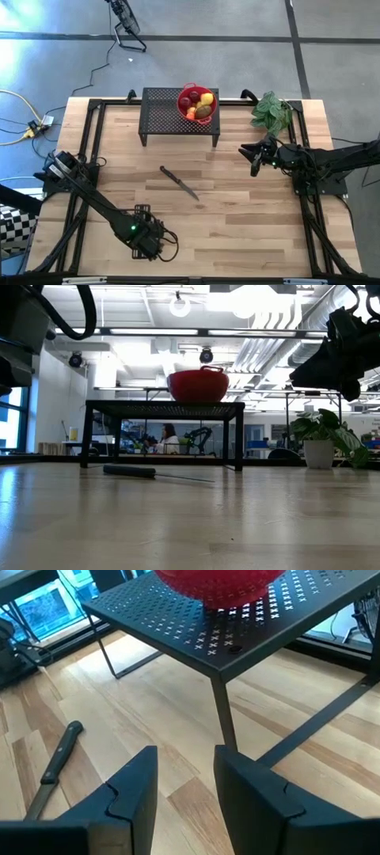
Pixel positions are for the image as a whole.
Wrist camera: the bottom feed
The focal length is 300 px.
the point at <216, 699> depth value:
22.7 cm
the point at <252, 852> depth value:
7.6 cm
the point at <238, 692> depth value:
40.1 cm
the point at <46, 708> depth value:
48.5 cm
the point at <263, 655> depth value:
21.6 cm
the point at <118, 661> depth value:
55.3 cm
